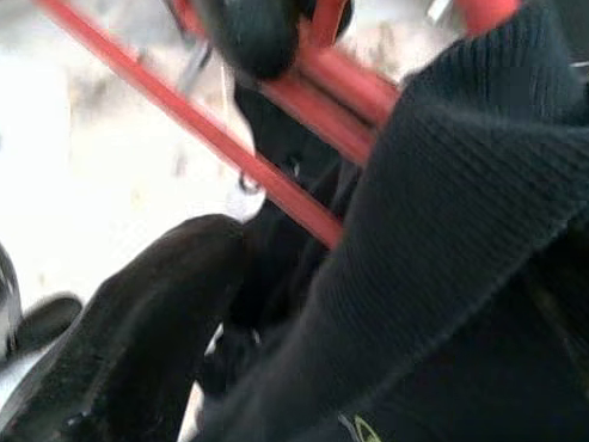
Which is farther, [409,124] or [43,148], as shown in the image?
[43,148]

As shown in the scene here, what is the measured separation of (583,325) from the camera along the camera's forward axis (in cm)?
7.3

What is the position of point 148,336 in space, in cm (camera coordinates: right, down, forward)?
(-2.0, 1.6, 6.6)

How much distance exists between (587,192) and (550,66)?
1.8cm

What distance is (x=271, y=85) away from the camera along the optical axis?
0.336 ft

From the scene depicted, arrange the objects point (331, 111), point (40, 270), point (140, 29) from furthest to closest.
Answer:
point (140, 29), point (40, 270), point (331, 111)

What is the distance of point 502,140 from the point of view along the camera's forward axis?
6.2 centimetres

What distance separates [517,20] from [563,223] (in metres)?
0.027

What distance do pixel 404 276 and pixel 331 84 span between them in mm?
44

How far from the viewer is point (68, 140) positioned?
0.853 metres

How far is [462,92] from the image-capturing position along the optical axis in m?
0.066

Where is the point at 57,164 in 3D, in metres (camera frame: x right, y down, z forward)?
(-0.404, -0.097, 0.836)

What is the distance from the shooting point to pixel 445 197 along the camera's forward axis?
0.068 meters

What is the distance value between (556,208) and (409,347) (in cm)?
3.2

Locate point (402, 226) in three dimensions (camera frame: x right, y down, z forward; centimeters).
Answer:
(1.6, 0.1, 7.4)

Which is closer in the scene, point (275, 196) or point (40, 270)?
point (275, 196)

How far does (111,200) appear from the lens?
2.738 feet

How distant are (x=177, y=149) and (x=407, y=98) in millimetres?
859

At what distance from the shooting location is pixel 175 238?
0.277 ft

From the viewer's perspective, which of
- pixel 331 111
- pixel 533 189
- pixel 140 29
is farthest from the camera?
pixel 140 29

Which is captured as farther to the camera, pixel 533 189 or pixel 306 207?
pixel 306 207

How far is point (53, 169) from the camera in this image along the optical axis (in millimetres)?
830

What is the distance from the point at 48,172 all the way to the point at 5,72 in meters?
0.210
